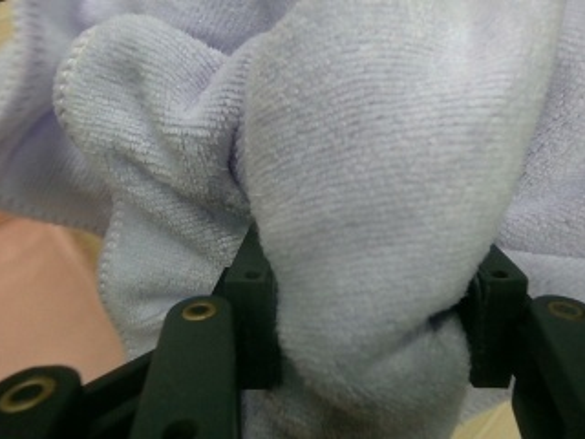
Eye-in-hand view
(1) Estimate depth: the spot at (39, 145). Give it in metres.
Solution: Approximately 0.113 meters.
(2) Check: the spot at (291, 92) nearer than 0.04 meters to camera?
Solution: No
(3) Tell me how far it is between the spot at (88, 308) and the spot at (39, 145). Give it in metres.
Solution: Best guess: 0.184 meters.
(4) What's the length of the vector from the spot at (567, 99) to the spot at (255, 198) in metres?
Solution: That's roughly 0.071 meters.
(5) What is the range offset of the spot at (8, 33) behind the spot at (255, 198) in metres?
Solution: 0.279 meters, approximately.
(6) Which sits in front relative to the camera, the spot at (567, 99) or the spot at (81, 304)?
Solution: The closer one is the spot at (567, 99).
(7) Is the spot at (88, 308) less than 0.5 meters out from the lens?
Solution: Yes
